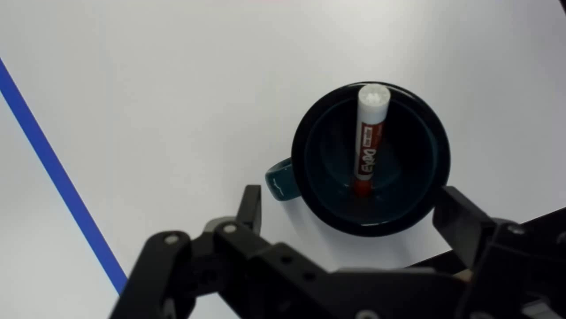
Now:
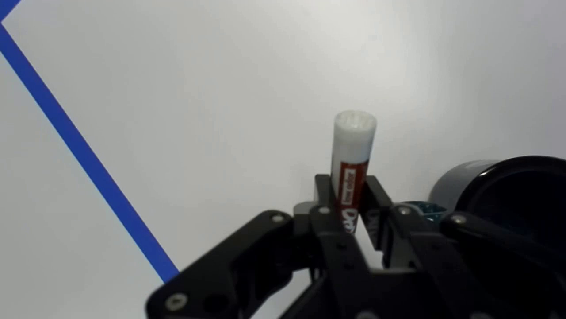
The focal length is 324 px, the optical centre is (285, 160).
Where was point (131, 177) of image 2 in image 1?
[33, 87]
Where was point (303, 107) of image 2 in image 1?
[206, 48]
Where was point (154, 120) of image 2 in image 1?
[58, 32]
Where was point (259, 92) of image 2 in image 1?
[165, 23]
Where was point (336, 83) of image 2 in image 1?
[242, 29]
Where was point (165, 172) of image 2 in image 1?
[66, 89]
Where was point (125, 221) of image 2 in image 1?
[26, 130]
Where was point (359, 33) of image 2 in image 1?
out of view
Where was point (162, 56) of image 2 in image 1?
out of view
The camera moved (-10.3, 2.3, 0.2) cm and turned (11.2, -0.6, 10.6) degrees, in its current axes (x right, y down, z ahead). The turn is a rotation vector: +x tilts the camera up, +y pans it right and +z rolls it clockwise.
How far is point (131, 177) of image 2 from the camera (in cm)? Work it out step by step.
Match in image 1: (33, 87)
Lens distortion: small
With the camera's turn undone = (33, 87) rotated by (-11.2, 0.6, -10.6) degrees = (38, 198)
Shift in x = 38 − 131 = -93 px
Pixels from centre = 38 − 285 = -247 px
Depth = (focal length × move right − pixels from centre × move ahead) ÷ shift = (324 × (-10.3) − (-247) × 0.2) ÷ (-93) = (-3337.2 − (-49.4)) ÷ (-93) = -3287.8 ÷ (-93) = 35.4 cm
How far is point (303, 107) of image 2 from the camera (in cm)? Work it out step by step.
Match in image 1: (206, 48)
Lens distortion: small
With the camera's turn undone = (206, 48) rotated by (-11.2, 0.6, -10.6) degrees = (200, 130)
Shift in x = 200 − 303 = -103 px
Pixels from centre = 200 − 285 = -85 px
Depth = (focal length × move right − pixels from centre × move ahead) ÷ shift = (324 × (-10.3) − (-85) × 0.2) ÷ (-103) = (-3337.2 − (-17)) ÷ (-103) = -3320.2 ÷ (-103) = 32.2 cm
